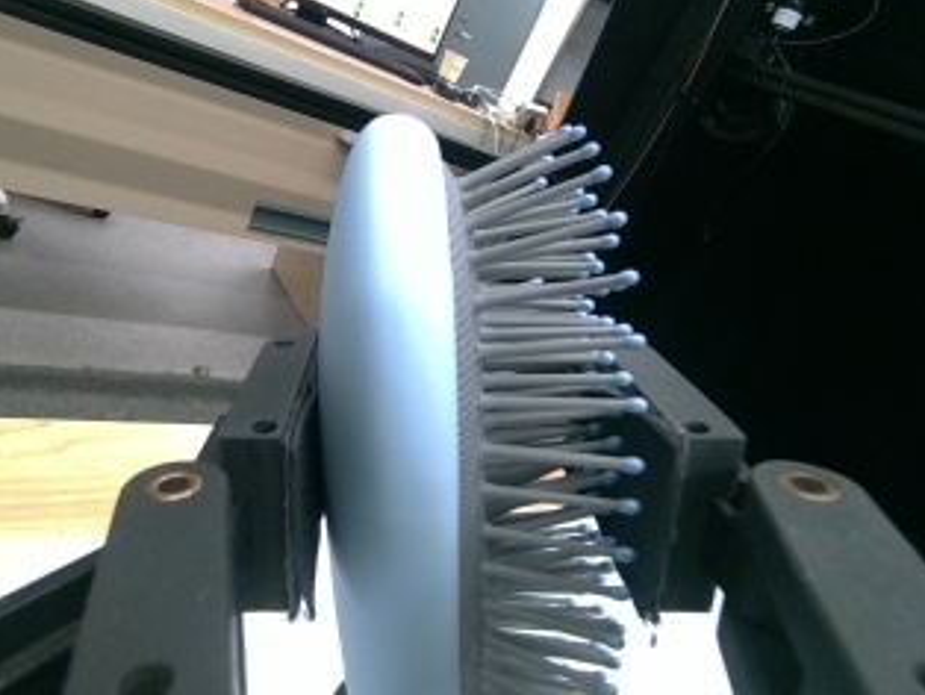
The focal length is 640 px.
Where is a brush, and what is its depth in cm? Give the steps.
Position in the image: (478, 393)
Edges: (322, 404), (646, 404)
Size in pixels = 646 − 322 = 324 px
Real size ≈ 4.4 cm
Depth = focal length × real size / size in pixels = 640 × 4.4 / 324 = 8.7 cm
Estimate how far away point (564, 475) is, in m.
0.089
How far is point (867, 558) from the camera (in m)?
0.060
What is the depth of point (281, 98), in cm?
91.8
